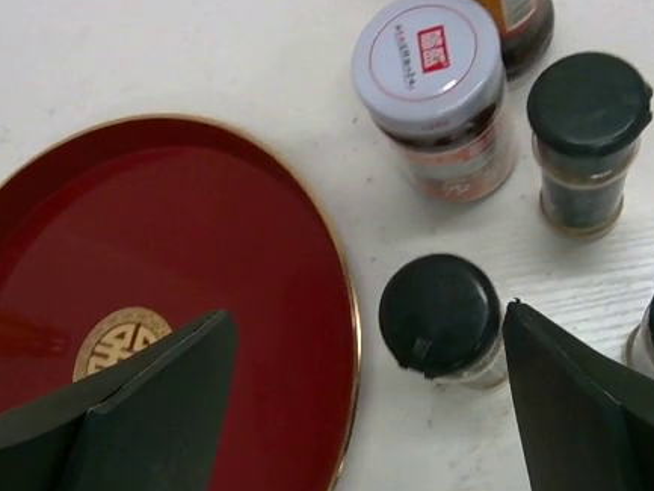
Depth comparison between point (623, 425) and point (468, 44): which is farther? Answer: Point (468, 44), it's more distant.
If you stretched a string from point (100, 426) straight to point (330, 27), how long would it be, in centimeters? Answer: Best guess: 33.7 centimeters.
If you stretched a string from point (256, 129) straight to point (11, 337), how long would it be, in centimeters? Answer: About 20.3 centimeters, straight-line.
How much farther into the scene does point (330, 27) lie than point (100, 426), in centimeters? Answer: Roughly 29.3 centimeters.
